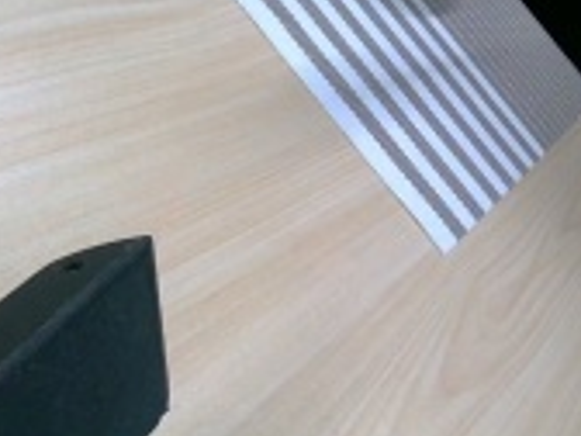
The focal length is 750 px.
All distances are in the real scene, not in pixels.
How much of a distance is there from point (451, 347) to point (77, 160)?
13.1 cm

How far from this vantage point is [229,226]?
222 mm

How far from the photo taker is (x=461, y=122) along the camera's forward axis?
1.146ft

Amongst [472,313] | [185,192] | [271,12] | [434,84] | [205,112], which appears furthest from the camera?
[434,84]

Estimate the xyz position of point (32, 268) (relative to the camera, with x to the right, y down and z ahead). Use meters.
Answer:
(-0.055, 0.011, 0.177)

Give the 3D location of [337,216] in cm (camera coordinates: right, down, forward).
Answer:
(1.6, -0.1, 25.3)

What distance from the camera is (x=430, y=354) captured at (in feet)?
0.793

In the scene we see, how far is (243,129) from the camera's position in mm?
250

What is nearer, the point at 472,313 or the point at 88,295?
the point at 88,295

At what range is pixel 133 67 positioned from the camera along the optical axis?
0.236m

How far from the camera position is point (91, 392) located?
0.077 meters

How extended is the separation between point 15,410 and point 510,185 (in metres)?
0.308

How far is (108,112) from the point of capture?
22.0cm

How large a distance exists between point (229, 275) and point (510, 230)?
15.7cm

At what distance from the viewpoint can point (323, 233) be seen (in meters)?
0.244

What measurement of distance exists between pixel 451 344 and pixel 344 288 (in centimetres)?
4.6

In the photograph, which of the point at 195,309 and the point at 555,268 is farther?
the point at 555,268

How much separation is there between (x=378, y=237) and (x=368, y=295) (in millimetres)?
29

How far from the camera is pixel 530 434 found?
24.9 cm

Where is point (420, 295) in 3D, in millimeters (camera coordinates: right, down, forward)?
(45, 27, 256)

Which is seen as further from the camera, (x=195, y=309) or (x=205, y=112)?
(x=205, y=112)

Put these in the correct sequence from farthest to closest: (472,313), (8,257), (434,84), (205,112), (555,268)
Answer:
(434,84), (555,268), (472,313), (205,112), (8,257)

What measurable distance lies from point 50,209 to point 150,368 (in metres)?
0.110
